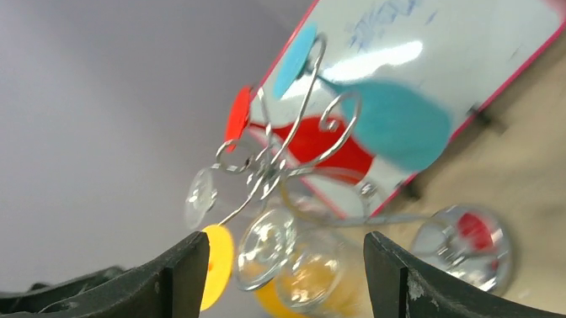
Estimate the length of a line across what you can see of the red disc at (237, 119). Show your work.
Physical size ≈ 5.9 cm
Edges: (233, 139), (246, 86)
Size in the image = √((246 − 233)² + (139 − 86)²) = 55 px
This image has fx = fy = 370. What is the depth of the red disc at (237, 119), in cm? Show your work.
Distance from the camera = focal length × physical size ÷ size in the image = 370 × 5.9 ÷ 55 = 39.7 cm
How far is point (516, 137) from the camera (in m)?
0.491
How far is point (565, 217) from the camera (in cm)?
41.1
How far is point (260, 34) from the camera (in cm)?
82.6
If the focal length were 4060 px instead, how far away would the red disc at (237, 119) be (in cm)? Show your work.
Distance from the camera = focal length × physical size ÷ size in the image = 4060 × 5.9 ÷ 55 = 435.5 cm
